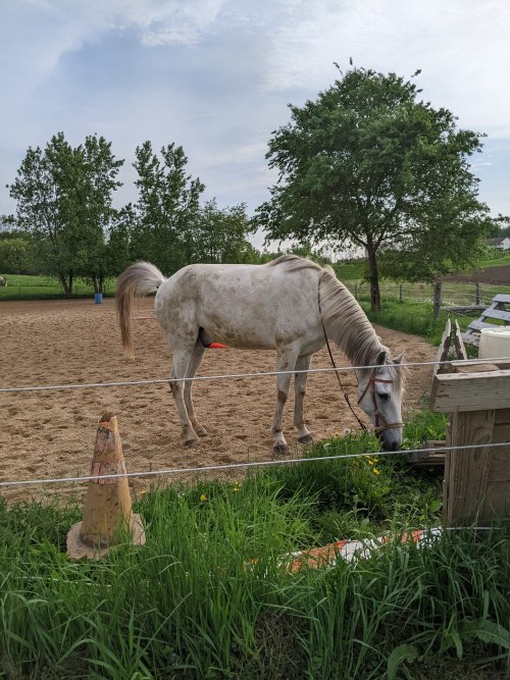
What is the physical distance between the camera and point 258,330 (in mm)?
5332

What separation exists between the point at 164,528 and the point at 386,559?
0.96 metres

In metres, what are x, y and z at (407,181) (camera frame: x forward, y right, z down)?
(14.65, 4.34, -4.50)

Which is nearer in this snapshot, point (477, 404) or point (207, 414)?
point (477, 404)

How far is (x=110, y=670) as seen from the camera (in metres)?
1.72

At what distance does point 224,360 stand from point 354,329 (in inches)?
213

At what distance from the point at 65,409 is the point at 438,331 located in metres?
8.19

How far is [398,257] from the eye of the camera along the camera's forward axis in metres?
17.0

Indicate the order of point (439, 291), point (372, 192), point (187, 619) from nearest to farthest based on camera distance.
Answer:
point (187, 619) → point (439, 291) → point (372, 192)

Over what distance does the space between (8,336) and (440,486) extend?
13.2 metres

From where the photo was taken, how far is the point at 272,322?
206 inches

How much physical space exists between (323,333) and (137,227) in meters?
32.8

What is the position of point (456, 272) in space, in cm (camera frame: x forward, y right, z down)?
(1728, 676, -226)

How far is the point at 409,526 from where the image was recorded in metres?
2.64

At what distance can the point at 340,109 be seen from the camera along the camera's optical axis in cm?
1750

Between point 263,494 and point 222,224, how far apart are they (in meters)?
32.8

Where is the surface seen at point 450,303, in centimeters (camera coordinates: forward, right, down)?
(1734, 658, -124)

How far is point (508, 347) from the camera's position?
5777 mm

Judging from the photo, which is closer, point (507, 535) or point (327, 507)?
point (507, 535)

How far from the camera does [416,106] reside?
57.0ft

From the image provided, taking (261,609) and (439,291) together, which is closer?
(261,609)

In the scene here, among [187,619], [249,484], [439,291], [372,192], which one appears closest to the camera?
[187,619]

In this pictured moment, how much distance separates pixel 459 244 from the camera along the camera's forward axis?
50.2 feet
